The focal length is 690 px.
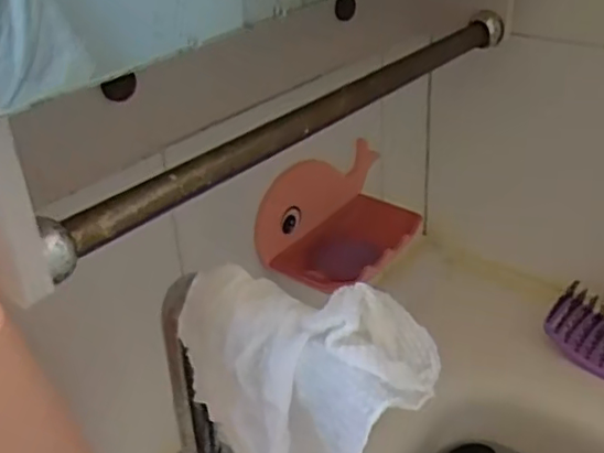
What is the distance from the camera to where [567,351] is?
0.626 m

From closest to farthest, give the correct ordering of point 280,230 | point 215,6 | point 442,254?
1. point 280,230
2. point 442,254
3. point 215,6

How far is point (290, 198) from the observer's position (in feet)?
1.860

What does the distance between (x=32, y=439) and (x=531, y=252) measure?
0.614 meters

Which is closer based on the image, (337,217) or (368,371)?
(368,371)

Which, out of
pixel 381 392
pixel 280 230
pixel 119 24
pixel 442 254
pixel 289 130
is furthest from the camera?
pixel 119 24

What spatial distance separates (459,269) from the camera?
73.7 cm

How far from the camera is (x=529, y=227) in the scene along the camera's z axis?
779mm

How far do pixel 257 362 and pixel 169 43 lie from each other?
31.73 inches

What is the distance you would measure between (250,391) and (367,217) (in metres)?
0.316

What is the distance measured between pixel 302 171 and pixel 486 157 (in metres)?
0.246

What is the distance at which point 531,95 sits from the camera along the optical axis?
64.3 cm

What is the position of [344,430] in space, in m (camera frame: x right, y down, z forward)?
(0.017, 0.080, 0.271)

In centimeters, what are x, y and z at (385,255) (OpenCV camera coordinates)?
(6.7, 2.3, 54.9)

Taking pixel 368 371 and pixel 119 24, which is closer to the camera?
pixel 368 371

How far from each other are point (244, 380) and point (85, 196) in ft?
0.571

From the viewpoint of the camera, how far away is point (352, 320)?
0.929 feet

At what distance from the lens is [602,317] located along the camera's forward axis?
64.7cm

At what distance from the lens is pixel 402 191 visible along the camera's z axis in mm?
761

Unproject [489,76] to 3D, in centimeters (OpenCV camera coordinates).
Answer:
(17.0, -13.5, 61.3)

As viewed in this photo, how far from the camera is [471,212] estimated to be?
782 mm

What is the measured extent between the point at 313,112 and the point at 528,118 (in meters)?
0.339
